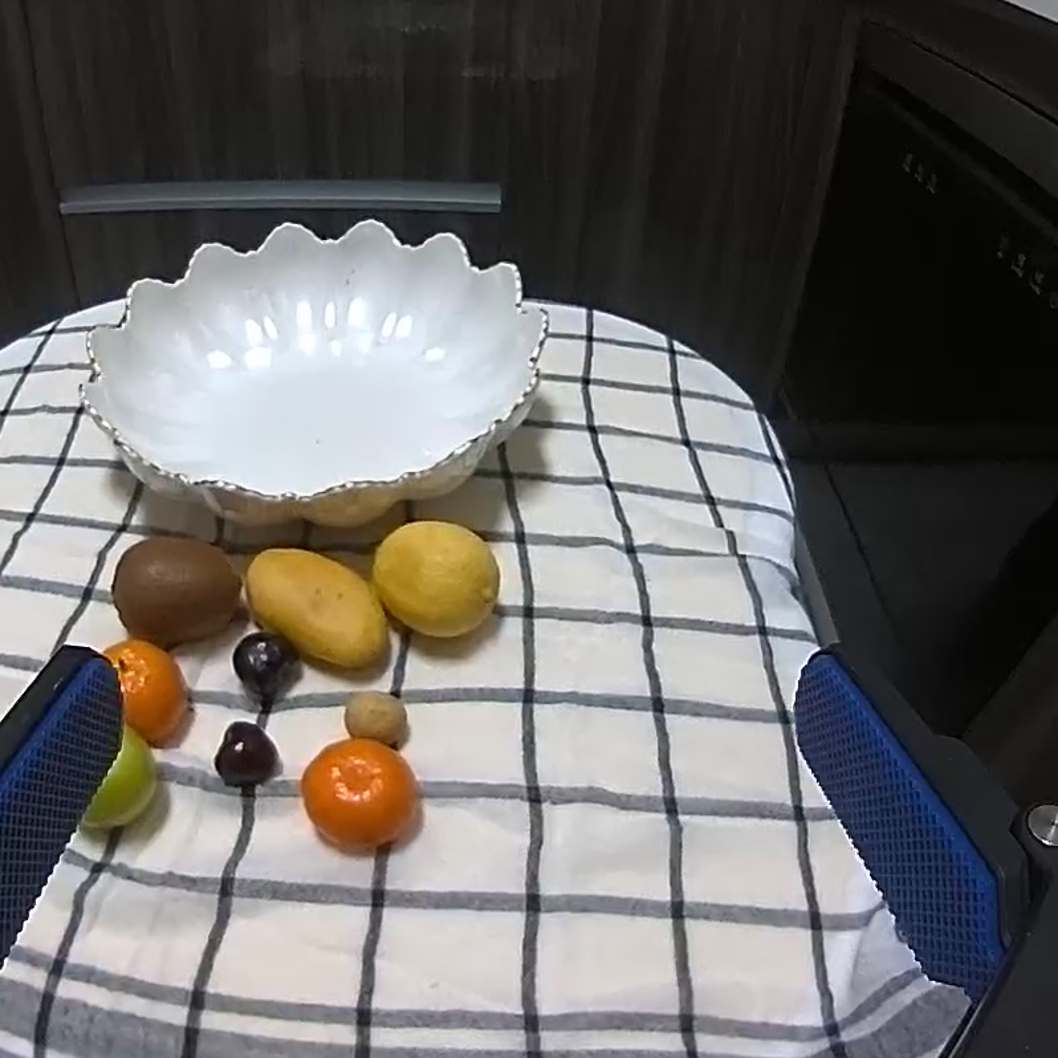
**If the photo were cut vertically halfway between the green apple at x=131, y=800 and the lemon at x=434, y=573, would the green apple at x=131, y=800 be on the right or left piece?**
left

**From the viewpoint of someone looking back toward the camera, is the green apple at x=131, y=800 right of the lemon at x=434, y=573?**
yes

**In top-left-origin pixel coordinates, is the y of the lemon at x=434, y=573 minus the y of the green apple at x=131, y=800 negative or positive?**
negative

